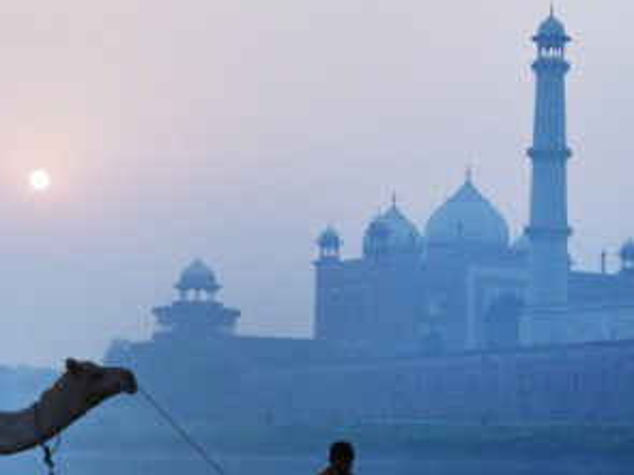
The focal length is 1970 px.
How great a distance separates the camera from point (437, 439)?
2549 inches

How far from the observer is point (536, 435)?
60.4 meters

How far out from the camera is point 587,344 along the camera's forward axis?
66.4m

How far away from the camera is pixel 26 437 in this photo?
14.8 m
